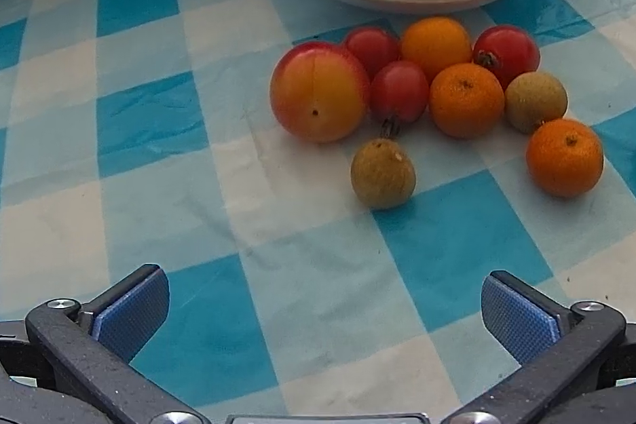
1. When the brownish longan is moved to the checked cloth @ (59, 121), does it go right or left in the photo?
left
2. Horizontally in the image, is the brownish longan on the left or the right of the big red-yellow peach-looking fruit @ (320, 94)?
right
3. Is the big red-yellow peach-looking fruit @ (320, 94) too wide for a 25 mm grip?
yes
